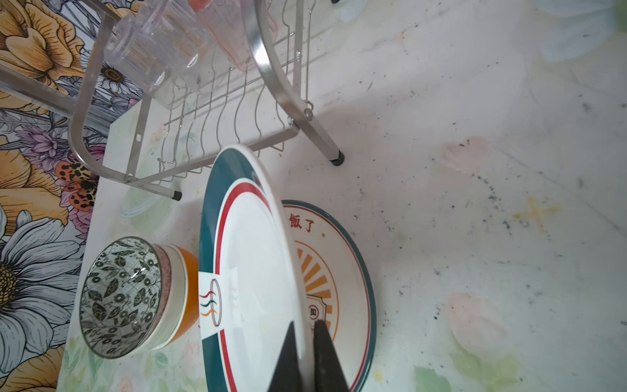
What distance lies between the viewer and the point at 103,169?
303 millimetres

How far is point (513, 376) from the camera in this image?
152 millimetres

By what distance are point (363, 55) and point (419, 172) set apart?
0.518ft

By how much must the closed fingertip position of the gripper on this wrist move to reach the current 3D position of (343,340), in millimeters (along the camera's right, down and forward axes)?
(32, 58, 97)

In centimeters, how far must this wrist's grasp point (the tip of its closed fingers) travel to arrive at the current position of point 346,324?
11.5

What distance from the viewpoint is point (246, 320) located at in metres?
0.18

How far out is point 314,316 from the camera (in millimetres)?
214

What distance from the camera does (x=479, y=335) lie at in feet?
0.54

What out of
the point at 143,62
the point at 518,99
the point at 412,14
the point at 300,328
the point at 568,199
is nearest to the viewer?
the point at 300,328

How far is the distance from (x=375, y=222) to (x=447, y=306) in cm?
8.6

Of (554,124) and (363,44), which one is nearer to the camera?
(554,124)

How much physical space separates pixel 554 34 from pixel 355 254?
0.23m

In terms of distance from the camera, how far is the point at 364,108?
250 millimetres

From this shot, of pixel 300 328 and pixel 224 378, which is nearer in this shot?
pixel 300 328

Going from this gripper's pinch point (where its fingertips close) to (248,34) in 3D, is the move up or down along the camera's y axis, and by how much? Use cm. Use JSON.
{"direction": "up", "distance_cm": 15.4}

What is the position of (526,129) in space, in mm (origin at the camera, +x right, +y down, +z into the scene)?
(176, -59, 176)

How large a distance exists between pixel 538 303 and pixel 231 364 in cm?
23.8

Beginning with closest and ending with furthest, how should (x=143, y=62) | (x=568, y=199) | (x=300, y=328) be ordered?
(x=300, y=328)
(x=568, y=199)
(x=143, y=62)

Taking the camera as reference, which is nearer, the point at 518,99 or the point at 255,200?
the point at 255,200

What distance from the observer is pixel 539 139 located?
171mm

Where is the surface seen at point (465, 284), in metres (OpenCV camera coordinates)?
(0.126, 0.057, 0.174)

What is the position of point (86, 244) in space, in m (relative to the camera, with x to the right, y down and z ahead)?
(-0.626, 0.095, 0.620)

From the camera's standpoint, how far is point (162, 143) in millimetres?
478

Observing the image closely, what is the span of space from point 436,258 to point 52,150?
92.2 centimetres

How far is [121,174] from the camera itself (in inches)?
12.90

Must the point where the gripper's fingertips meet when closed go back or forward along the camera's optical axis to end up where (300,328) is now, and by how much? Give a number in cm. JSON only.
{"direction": "back", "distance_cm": 2.5}

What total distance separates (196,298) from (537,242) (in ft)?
1.07
